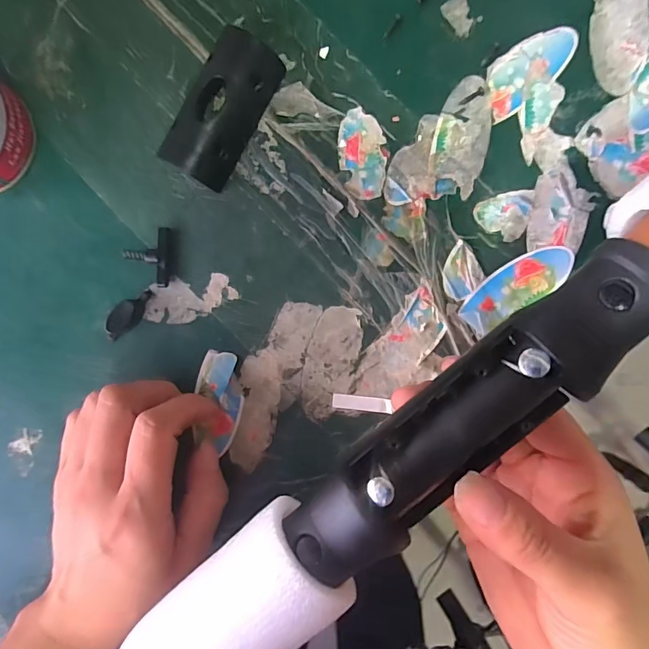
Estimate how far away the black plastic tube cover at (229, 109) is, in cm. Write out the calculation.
Edge pixels: (261, 40), (187, 174)
Actual size ≈ 8.1 cm
Size in pixels = √((261 − 187)² + (174 − 40)²) = 153 px
Focal length ≈ 450 px
Distance = focal length × actual size / size in pixels = 450 × 8.1 / 153 = 23.8 cm
